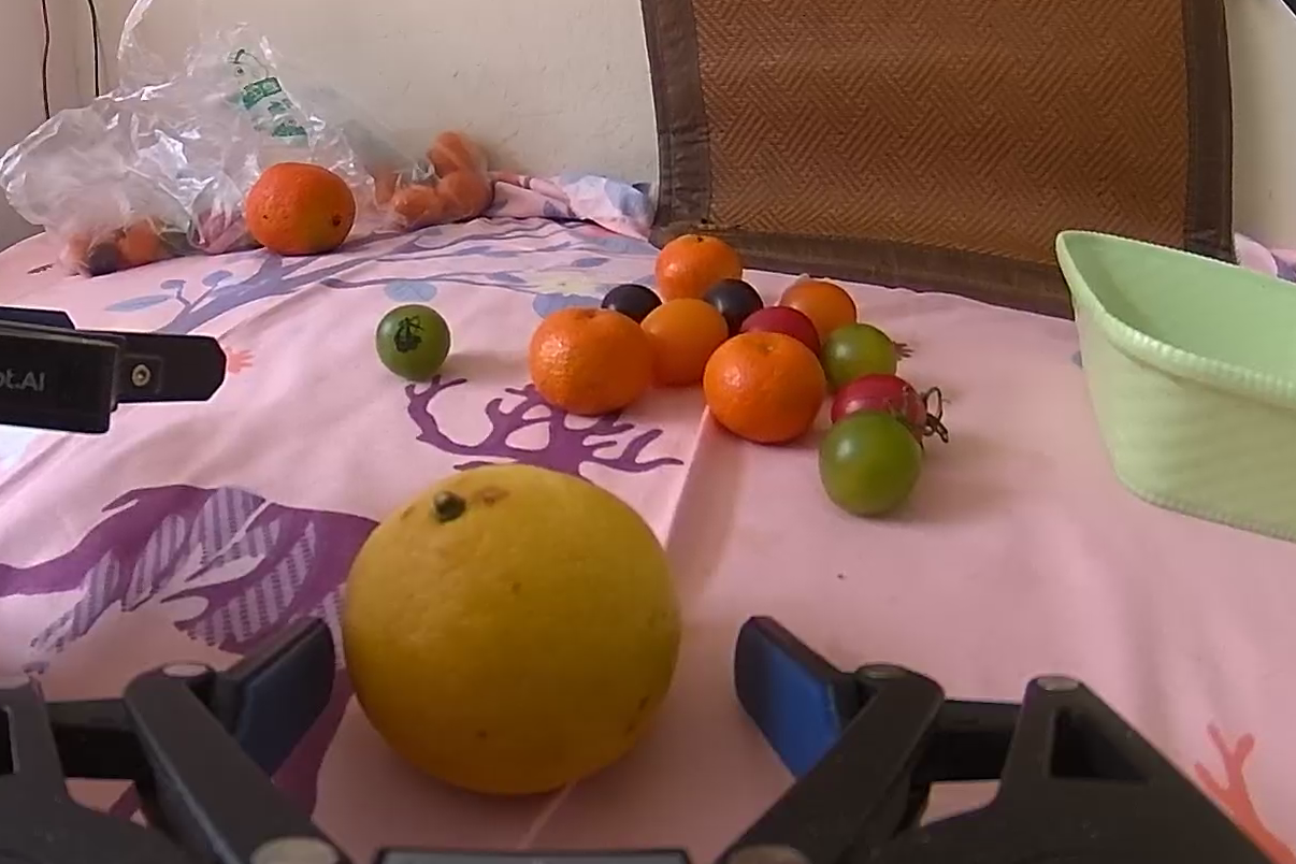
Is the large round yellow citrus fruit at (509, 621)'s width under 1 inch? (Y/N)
N.
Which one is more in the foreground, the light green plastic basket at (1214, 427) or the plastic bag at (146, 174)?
light green plastic basket
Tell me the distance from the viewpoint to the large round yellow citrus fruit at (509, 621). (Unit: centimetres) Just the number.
12.0
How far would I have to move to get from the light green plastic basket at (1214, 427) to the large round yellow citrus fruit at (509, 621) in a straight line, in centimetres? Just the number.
20.1
